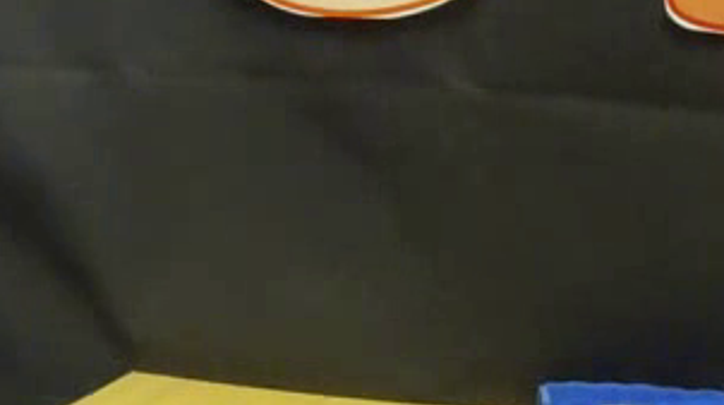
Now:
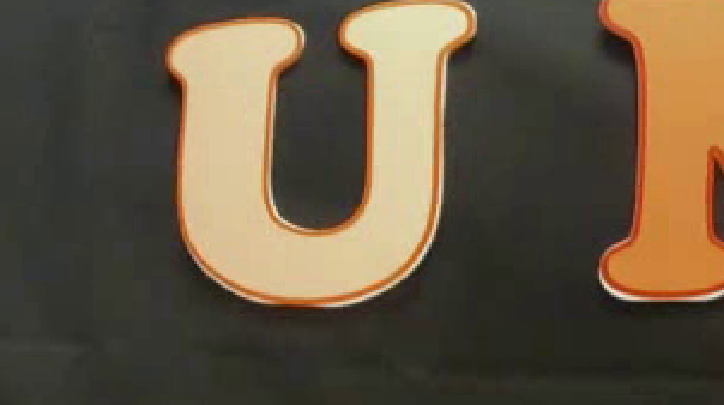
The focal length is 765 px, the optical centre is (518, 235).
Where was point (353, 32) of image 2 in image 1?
out of view
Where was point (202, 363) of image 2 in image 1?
[230, 84]
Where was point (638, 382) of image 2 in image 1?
[689, 122]
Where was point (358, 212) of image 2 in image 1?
out of view
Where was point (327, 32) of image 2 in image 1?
out of view
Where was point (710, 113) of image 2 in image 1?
out of view
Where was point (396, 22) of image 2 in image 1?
out of view
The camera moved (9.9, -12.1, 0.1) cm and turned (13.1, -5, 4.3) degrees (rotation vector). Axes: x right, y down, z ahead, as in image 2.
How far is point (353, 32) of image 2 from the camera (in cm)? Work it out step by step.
Same point in image 1: out of view, so can't triangulate
Depth by eye ≈ 69.5 cm
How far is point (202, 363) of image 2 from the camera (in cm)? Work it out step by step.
Same point in image 1: (230, 84)
Lens distortion: too large to triangulate
Depth by eye ≈ 68.8 cm
